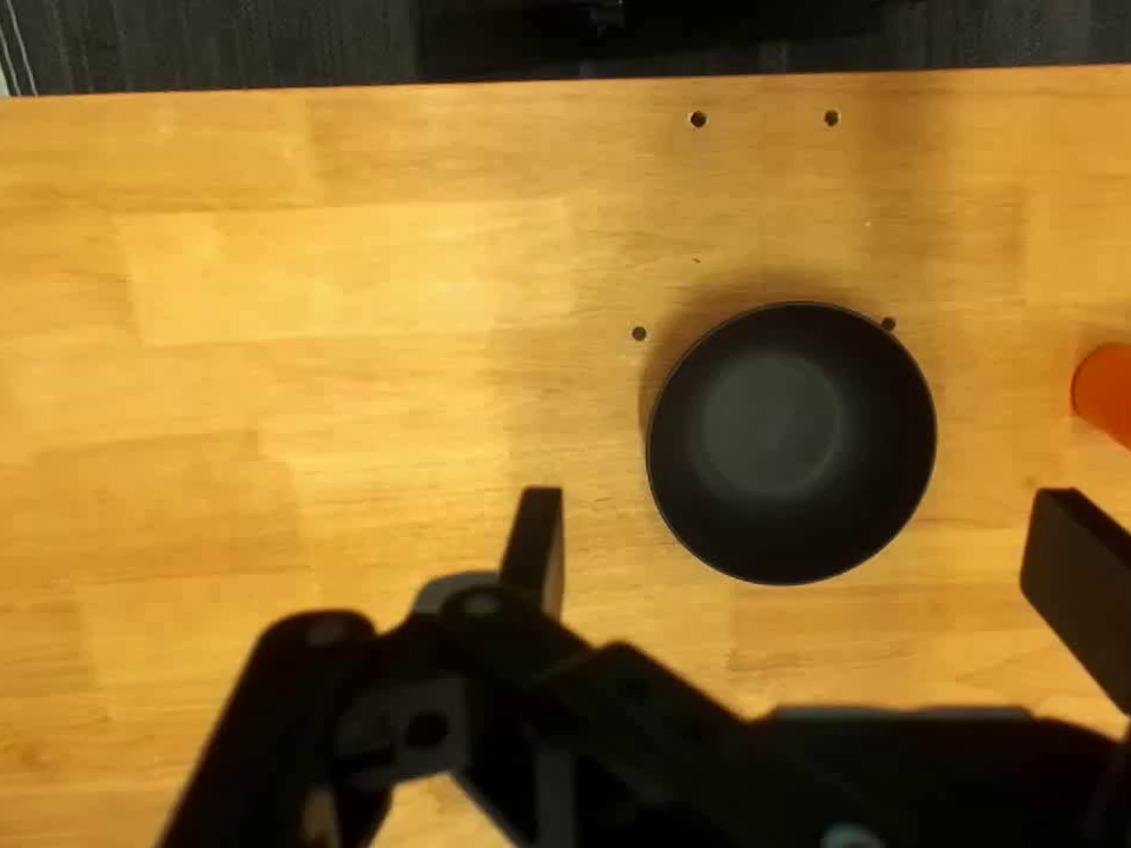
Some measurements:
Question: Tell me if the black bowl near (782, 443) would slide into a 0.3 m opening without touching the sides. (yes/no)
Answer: yes

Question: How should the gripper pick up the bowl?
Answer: Pinch its rim gently and keep it level.

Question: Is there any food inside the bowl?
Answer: No, it's empty.

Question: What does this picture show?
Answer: A robot gripper hovers over a wooden surface with a round black bowl on it and an orange object at the right edge.

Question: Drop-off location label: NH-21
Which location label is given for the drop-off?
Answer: NH-21

